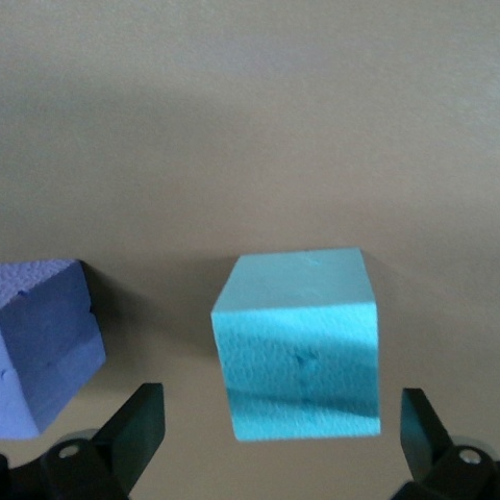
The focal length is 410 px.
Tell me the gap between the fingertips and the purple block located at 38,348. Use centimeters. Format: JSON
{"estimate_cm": 10.7}

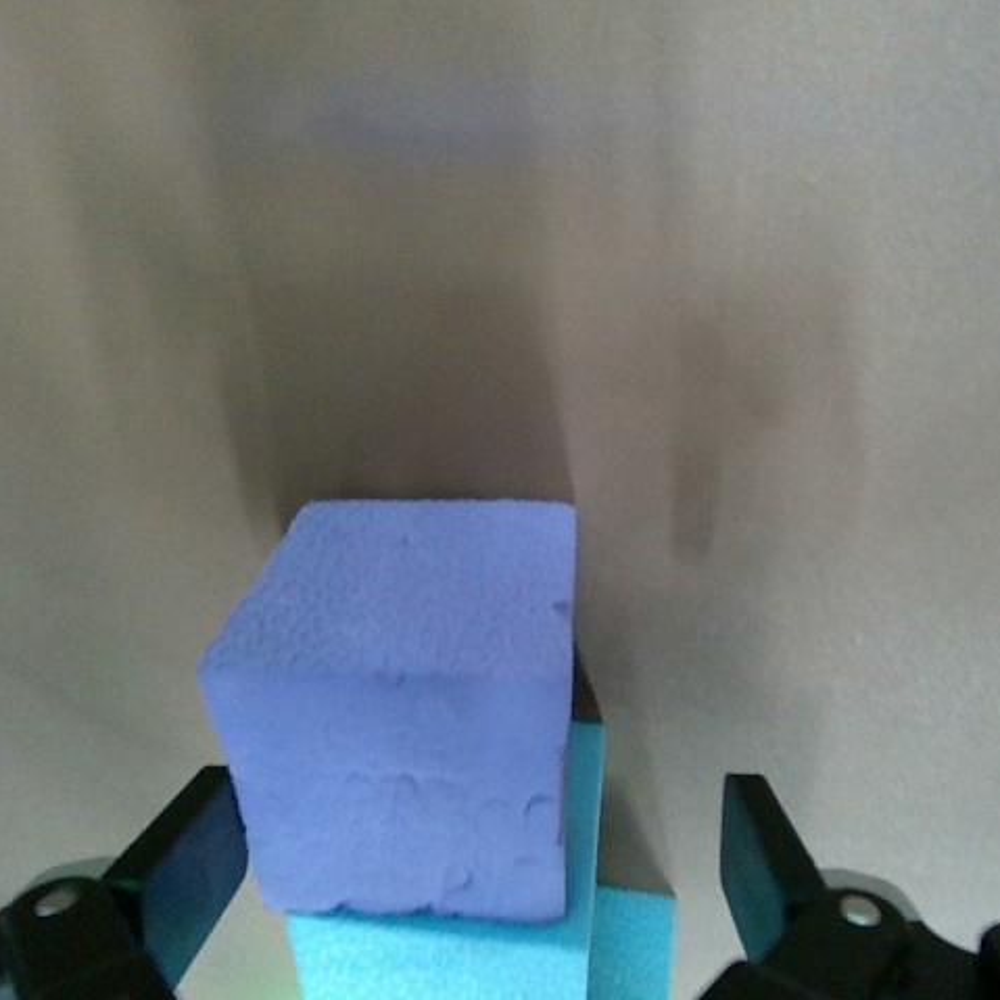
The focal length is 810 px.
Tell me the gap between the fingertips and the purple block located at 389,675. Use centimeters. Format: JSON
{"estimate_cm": 5.6}

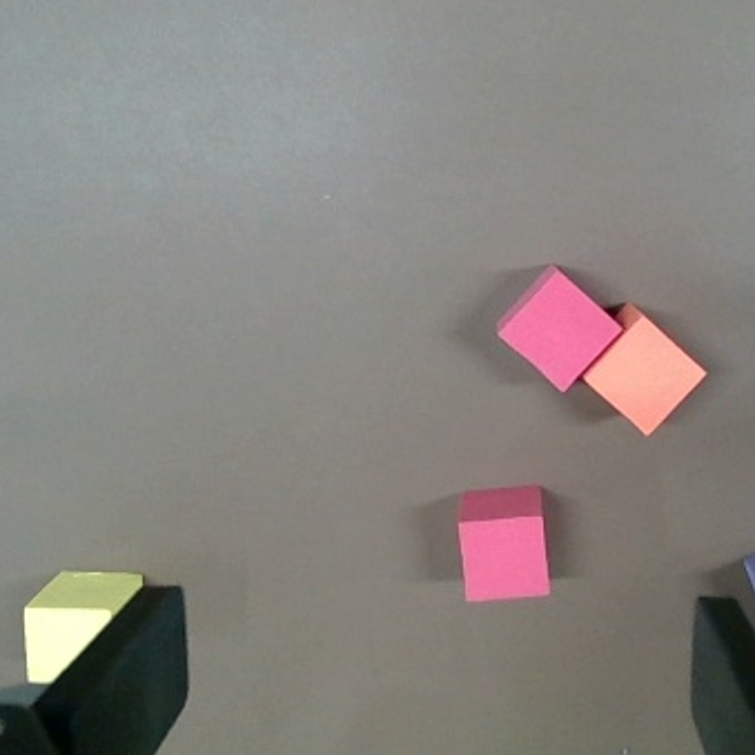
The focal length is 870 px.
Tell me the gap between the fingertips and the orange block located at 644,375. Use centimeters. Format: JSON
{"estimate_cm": 43.4}

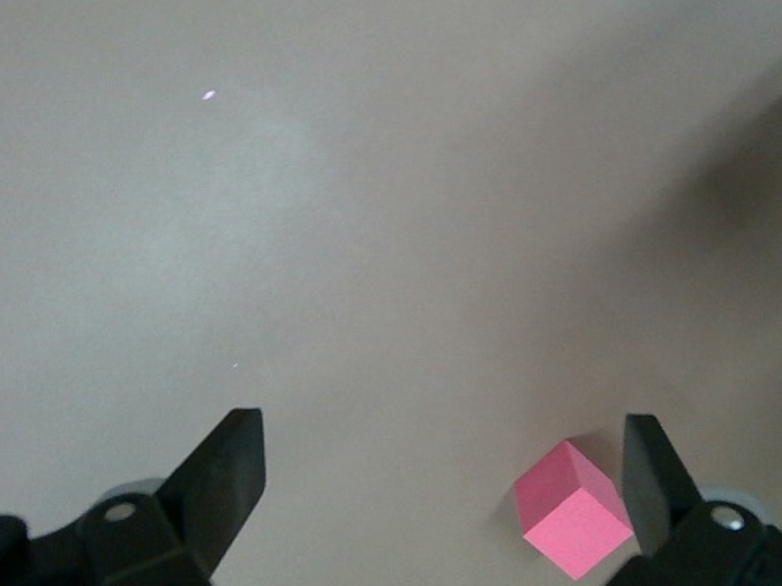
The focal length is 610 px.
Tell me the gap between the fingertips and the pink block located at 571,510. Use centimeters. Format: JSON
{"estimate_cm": 33.2}

